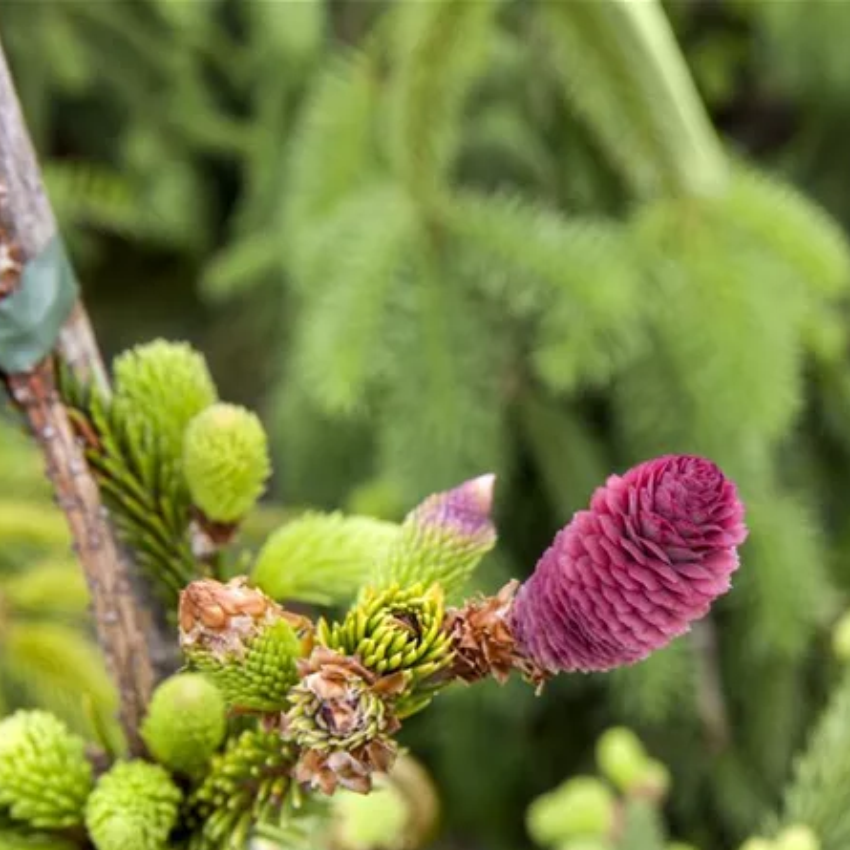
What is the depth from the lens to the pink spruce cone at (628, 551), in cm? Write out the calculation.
Edge pixels: (722, 470), (544, 671)
True size across the line of sight ≈ 3.3 cm
Size in the image = √((722 − 544)² + (671 − 470)²) = 268 px
Focal length ≈ 2990 px
Distance from the camera = focal length × true size / size in the image = 2990 × 3.3 / 268 = 36.8 cm
